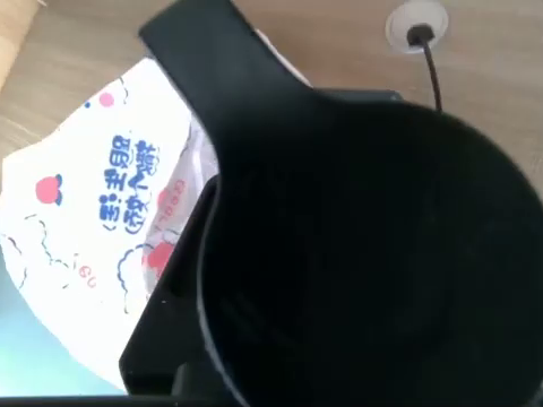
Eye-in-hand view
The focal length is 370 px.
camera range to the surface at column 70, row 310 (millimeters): 348
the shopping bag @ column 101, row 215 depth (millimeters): 386
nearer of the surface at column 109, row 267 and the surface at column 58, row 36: surface at column 109, row 267
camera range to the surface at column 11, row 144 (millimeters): 506
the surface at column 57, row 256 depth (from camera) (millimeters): 350
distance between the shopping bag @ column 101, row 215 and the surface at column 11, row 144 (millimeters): 243
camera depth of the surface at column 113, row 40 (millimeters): 485
